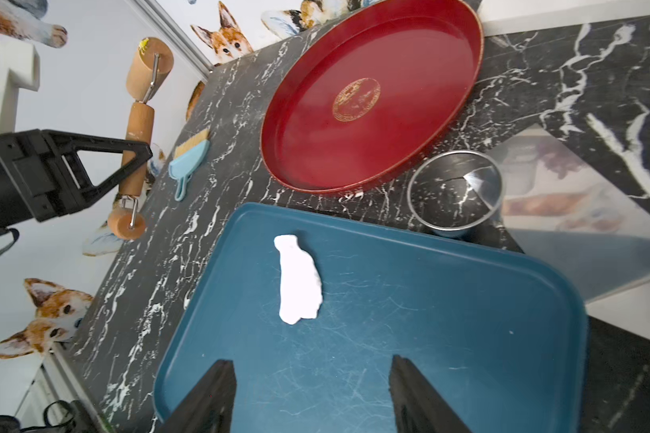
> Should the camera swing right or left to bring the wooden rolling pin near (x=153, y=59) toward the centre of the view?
left
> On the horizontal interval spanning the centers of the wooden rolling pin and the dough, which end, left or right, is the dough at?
right
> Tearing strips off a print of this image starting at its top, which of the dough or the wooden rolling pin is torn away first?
the wooden rolling pin
